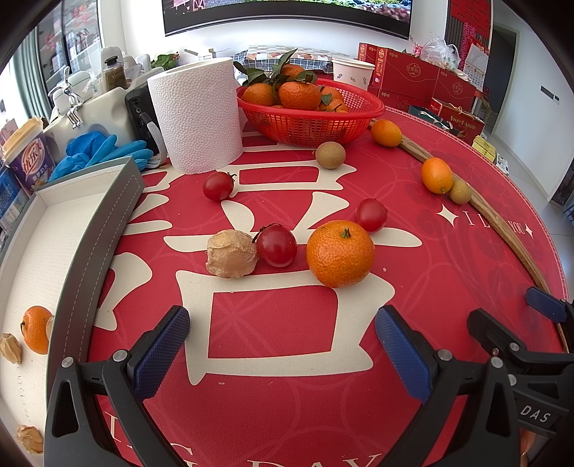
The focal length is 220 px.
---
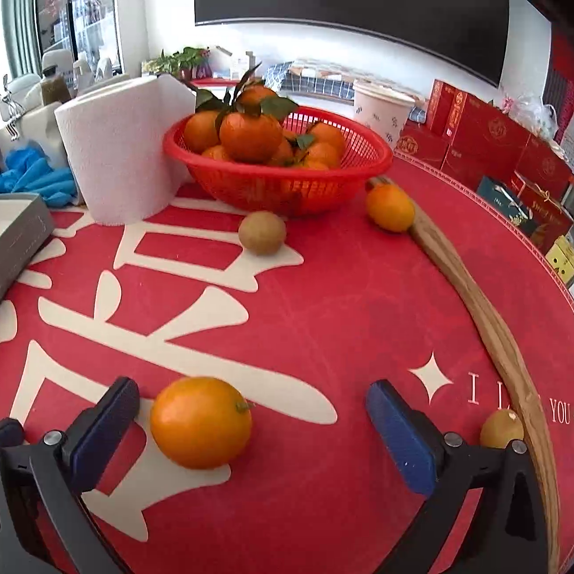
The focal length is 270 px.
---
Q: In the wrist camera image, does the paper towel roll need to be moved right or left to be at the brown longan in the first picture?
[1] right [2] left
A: 1
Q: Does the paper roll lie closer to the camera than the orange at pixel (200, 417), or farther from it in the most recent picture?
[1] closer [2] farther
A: 2
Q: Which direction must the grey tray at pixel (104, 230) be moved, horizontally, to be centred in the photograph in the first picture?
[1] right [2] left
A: 1
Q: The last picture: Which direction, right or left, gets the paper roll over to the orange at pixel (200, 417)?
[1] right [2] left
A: 1
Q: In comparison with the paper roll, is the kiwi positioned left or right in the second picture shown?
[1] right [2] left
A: 1
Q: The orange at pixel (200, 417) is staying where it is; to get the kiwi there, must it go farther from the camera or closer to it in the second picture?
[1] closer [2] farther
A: 1
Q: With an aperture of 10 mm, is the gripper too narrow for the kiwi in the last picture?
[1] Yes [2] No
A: 1
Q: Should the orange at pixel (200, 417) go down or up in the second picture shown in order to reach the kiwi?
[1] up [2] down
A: 1
